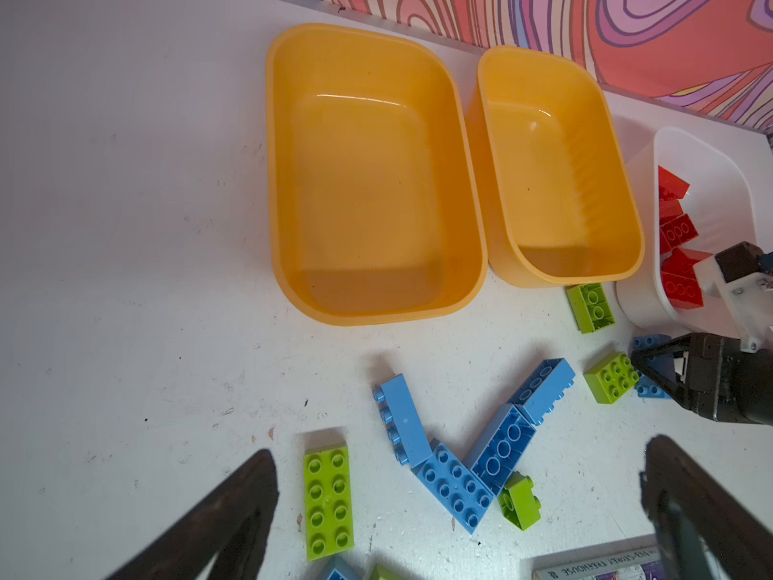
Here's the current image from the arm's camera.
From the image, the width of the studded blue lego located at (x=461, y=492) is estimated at 3.3 cm.
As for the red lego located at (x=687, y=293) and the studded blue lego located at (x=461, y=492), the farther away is the red lego.
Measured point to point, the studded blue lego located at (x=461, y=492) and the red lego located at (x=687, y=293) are 34.4 cm apart.
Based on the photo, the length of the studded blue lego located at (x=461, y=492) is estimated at 6.1 cm.
